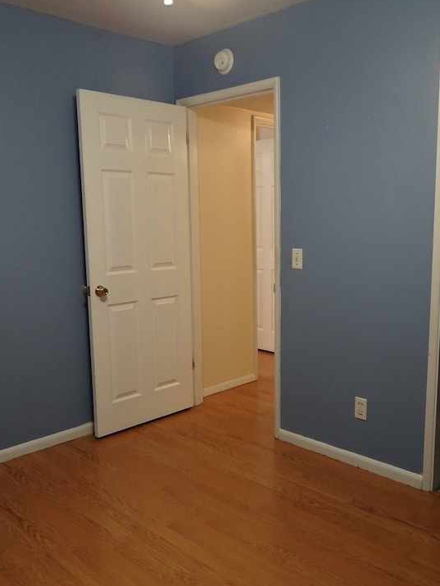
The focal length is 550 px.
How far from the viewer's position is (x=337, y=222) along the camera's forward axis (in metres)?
2.93

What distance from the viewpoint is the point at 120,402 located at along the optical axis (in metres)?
3.47

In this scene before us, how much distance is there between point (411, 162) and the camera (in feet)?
8.51

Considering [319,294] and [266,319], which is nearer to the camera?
[319,294]

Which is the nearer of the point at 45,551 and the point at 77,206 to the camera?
the point at 45,551

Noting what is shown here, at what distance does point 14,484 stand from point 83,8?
253 centimetres

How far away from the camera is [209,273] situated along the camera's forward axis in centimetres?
405

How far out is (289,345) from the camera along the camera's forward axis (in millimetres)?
3239

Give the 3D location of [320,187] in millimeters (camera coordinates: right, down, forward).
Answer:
(543, -568, 2984)

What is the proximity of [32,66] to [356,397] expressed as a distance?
2.51 meters

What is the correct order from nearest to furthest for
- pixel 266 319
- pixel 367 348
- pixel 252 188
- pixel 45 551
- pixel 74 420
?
1. pixel 45 551
2. pixel 367 348
3. pixel 74 420
4. pixel 252 188
5. pixel 266 319

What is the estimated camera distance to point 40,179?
3144 mm

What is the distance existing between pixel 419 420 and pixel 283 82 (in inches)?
76.5

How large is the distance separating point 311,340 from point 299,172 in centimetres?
94

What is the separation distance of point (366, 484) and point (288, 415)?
0.67 m

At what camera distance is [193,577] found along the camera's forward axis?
209cm

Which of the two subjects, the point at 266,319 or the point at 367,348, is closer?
the point at 367,348

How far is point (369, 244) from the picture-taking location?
2.80 meters

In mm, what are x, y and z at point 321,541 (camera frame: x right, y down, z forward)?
(428, 1046, 2304)

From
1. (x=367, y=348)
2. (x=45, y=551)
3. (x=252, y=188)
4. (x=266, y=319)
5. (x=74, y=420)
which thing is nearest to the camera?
(x=45, y=551)

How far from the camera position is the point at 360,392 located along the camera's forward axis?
2.93 metres

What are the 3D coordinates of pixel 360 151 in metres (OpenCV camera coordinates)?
(0.71, -0.71, 2.80)

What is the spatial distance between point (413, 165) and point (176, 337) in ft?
6.19
